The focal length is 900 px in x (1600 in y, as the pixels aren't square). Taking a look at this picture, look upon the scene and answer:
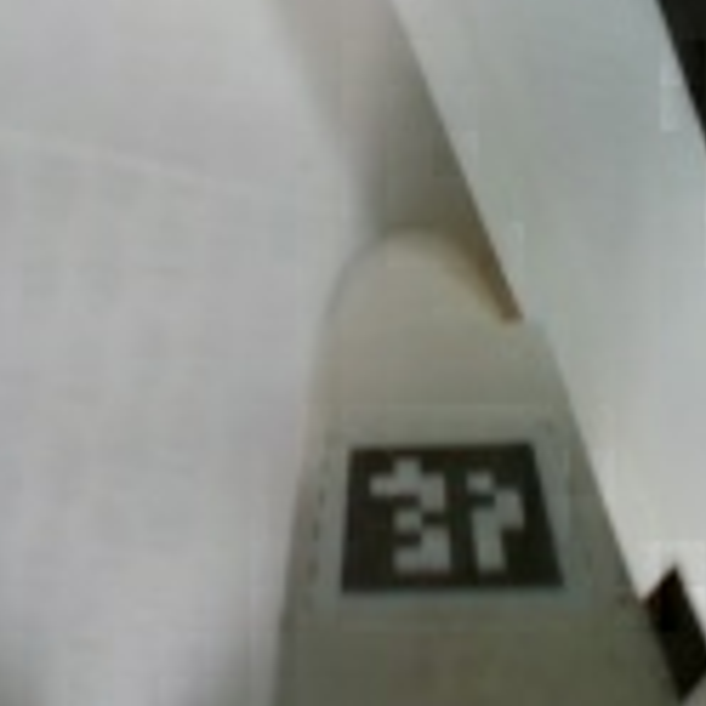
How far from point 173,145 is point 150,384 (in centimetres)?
2.3

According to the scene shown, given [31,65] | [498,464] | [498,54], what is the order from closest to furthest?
[498,464], [498,54], [31,65]

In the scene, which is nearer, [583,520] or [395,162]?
[583,520]

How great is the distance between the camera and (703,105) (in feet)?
0.476

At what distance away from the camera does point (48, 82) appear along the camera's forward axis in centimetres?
14.1

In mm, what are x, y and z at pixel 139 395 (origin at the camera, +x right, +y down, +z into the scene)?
(-35, 4, 150)

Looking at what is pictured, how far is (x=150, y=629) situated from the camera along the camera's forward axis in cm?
15.8

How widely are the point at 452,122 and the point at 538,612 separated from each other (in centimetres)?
5.3

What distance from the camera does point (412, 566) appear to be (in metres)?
0.078

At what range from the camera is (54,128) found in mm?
142

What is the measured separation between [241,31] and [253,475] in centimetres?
4.2

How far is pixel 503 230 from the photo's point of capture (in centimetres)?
12.0

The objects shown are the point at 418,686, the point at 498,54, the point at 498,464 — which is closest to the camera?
the point at 418,686

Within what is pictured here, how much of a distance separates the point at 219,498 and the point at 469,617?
0.087m

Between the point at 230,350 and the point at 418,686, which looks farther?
the point at 230,350

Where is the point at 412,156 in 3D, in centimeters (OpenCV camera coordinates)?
(1.0, -1.8, 14.4)

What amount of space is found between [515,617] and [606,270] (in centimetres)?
5.6

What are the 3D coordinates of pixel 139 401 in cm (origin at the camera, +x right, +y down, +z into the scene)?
(-3.5, 0.4, 15.0)

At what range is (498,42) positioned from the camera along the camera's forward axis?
115 mm

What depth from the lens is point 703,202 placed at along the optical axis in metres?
0.120

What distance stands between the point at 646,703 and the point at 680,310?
6.4cm

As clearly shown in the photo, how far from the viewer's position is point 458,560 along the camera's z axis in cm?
7.8

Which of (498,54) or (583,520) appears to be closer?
(583,520)
